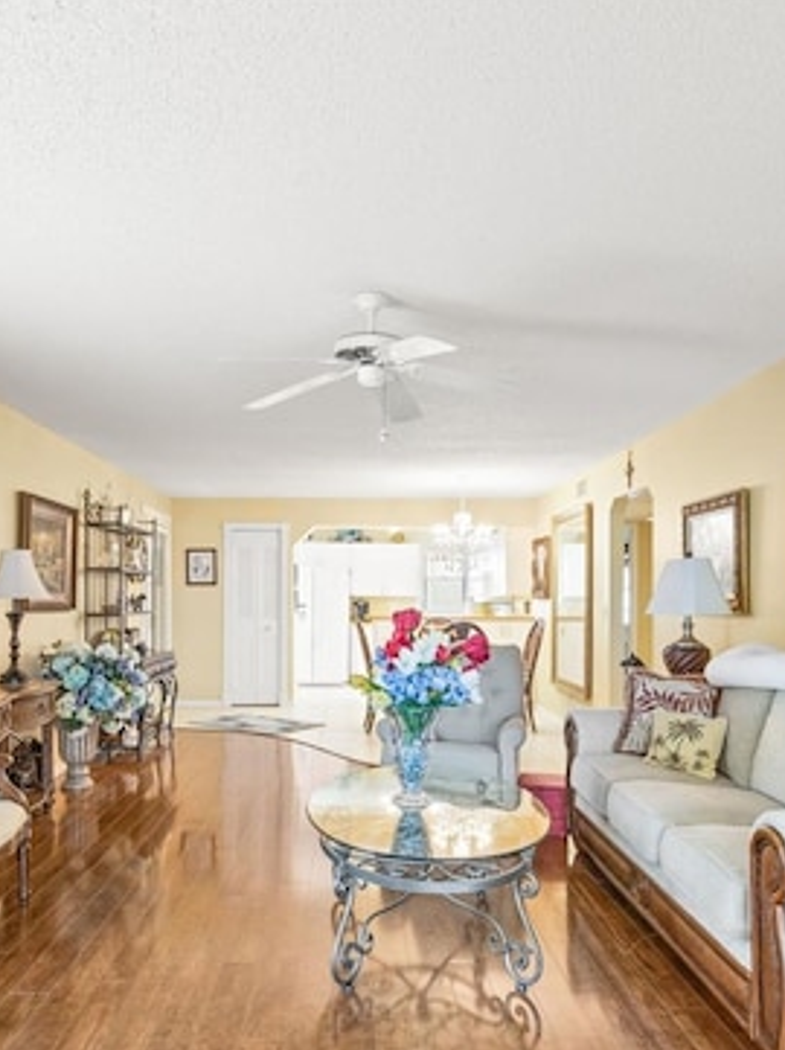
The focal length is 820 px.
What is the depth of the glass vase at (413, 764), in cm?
307.8
